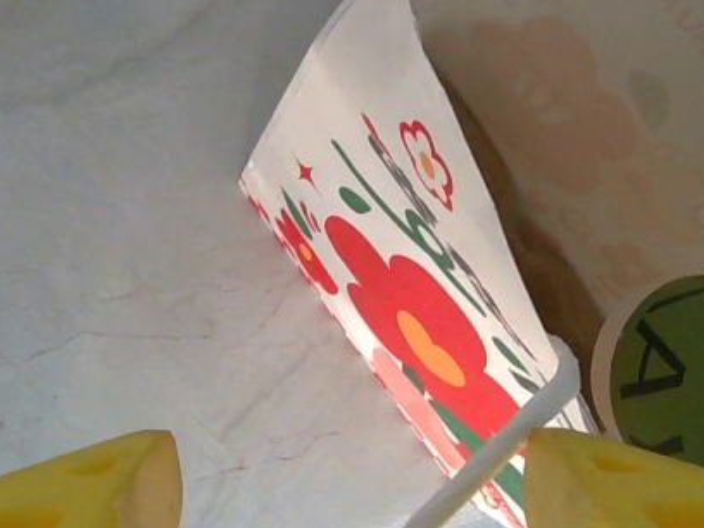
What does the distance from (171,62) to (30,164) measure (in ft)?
0.288

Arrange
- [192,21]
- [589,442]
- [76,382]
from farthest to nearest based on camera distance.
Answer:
[192,21]
[76,382]
[589,442]

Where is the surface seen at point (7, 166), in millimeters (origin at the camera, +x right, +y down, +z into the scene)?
(-168, -48, 326)

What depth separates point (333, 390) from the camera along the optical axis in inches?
14.24

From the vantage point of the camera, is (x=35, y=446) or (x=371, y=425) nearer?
(x=35, y=446)

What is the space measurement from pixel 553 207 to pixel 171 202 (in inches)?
7.39

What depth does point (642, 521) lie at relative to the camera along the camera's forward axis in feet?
0.223

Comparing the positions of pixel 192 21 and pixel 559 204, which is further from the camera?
pixel 192 21

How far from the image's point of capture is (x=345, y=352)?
365 millimetres

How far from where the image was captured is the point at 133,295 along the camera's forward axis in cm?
33.8

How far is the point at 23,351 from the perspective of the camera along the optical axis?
324mm

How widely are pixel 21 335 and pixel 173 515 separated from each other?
0.873 feet

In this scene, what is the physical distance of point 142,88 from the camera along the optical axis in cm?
34.4

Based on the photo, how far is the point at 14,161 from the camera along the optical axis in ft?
1.071

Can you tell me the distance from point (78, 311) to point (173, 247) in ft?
0.179

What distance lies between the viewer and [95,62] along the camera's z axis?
1.111 ft

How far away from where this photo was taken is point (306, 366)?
14.12 inches

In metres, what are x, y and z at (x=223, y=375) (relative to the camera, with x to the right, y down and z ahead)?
(-0.065, 0.056, 0.348)

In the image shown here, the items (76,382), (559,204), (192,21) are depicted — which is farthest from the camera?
(192,21)

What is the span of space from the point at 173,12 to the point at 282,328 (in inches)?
6.97

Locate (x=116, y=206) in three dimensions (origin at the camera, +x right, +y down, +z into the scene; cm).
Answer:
(-11.8, -2.9, 33.8)

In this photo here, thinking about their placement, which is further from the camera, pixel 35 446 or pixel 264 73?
pixel 264 73

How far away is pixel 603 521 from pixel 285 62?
33.0 cm
